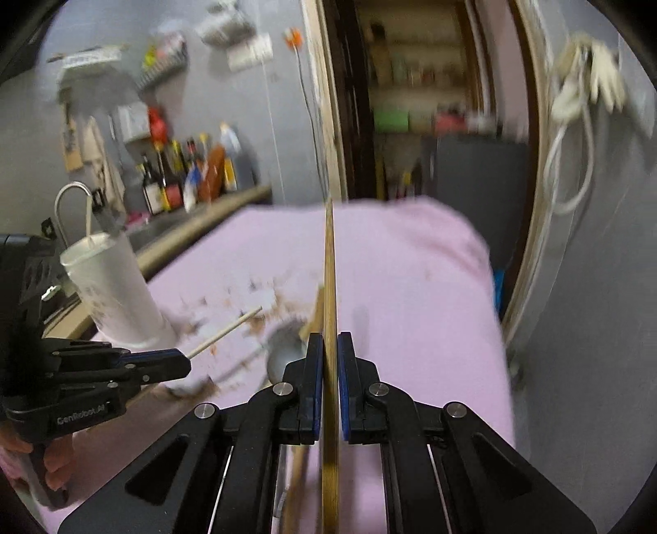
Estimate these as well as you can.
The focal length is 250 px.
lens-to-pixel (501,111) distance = 1.1 meters
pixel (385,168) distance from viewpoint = 1.8 meters
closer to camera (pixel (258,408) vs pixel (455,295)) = pixel (258,408)
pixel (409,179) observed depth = 1.7 meters
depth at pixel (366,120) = 1.4 meters
